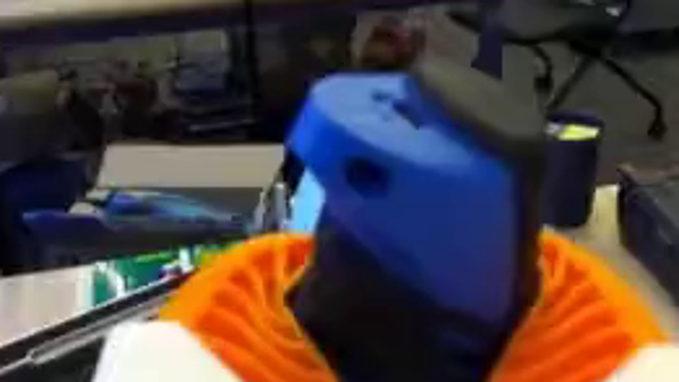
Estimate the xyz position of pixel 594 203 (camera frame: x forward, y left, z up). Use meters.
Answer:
(0.967, -0.263, -0.013)

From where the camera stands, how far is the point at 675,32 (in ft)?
15.02

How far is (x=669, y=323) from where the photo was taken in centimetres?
79.2

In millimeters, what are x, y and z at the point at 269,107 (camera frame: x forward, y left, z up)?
(2993, 217, 261)

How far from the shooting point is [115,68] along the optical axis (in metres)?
3.15

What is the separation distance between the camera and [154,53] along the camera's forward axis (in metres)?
3.30

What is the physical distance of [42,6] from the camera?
205.7 cm

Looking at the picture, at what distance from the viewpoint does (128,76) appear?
10.143 feet

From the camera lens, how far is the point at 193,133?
2.81 meters

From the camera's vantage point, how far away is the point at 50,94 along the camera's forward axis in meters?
2.72

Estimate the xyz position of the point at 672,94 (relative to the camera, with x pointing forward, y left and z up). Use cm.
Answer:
(386.7, -138.4, 40.1)

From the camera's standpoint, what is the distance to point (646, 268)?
34.35 inches
